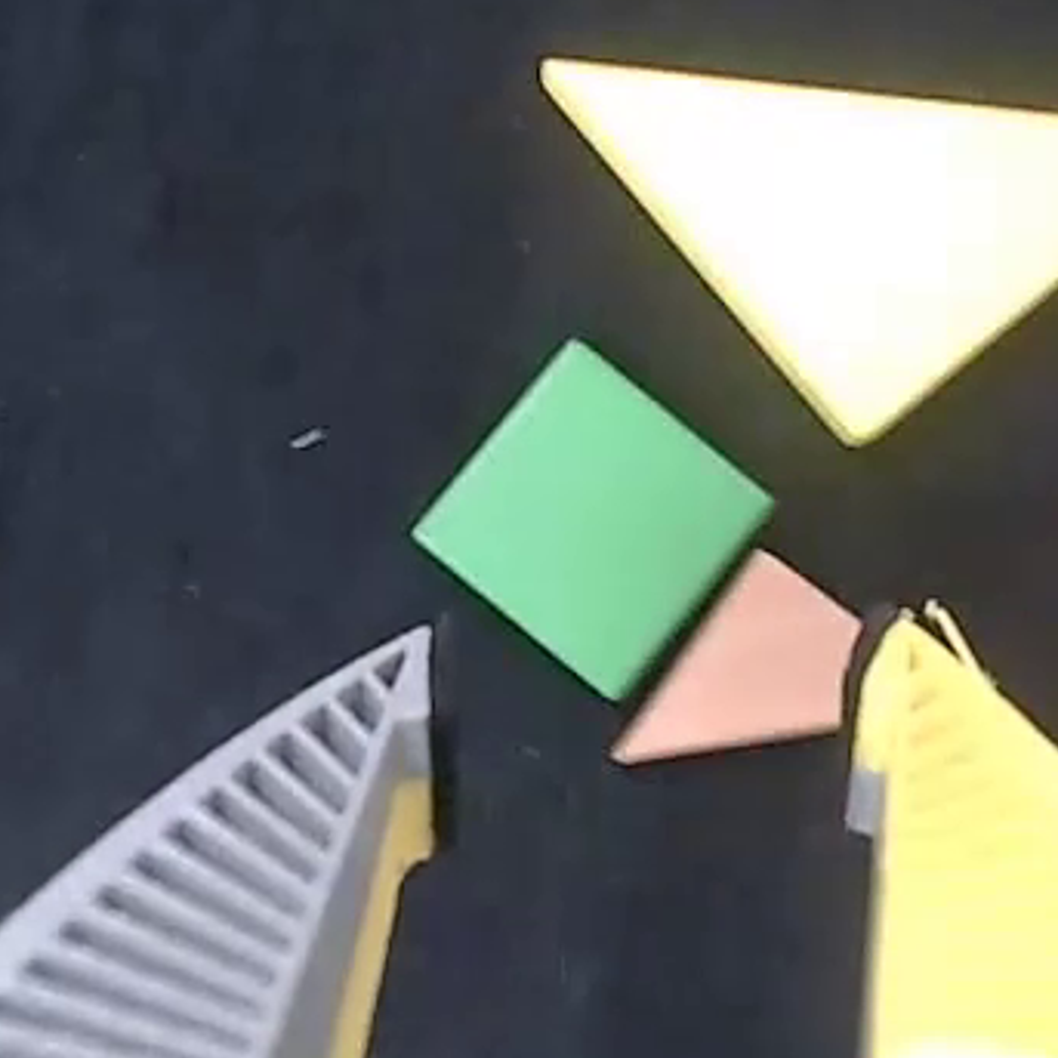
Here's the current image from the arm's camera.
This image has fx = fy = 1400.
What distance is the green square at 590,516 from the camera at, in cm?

Approx. 18.6cm.

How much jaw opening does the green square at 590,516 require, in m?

Approx. 0.036m.

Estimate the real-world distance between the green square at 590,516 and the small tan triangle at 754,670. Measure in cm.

Approx. 3.1cm.

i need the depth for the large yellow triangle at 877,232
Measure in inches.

Approx. 7.6in.

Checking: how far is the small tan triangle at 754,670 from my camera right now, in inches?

Approx. 7.4in.

